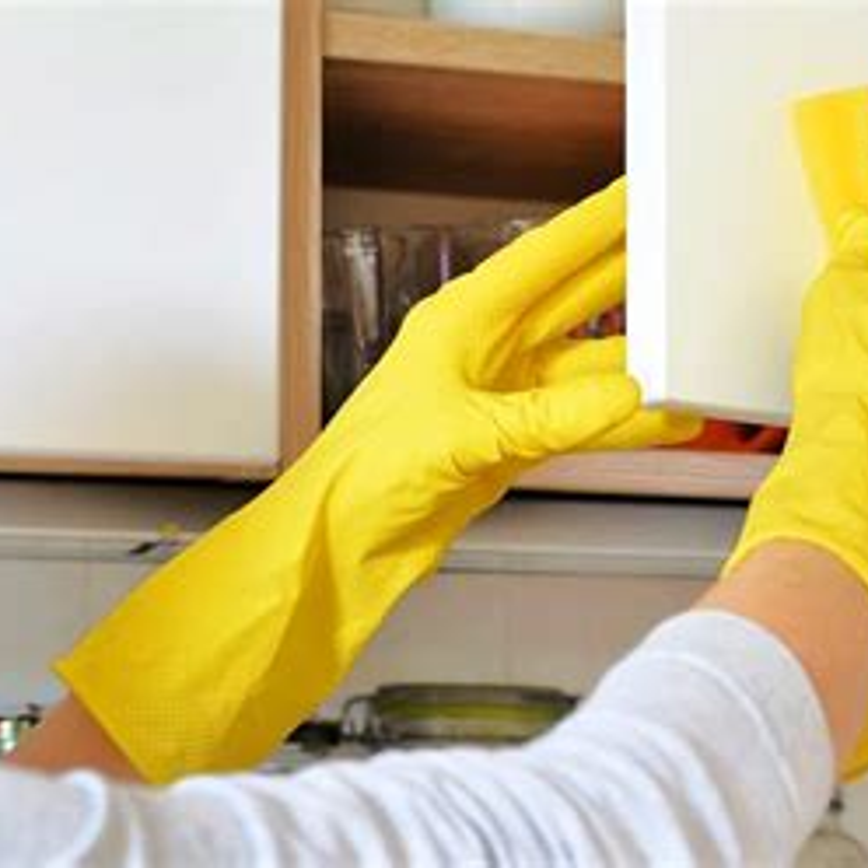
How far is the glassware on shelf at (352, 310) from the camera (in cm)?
114.3
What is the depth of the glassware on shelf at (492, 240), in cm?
118.9
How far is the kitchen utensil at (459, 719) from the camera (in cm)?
125.4
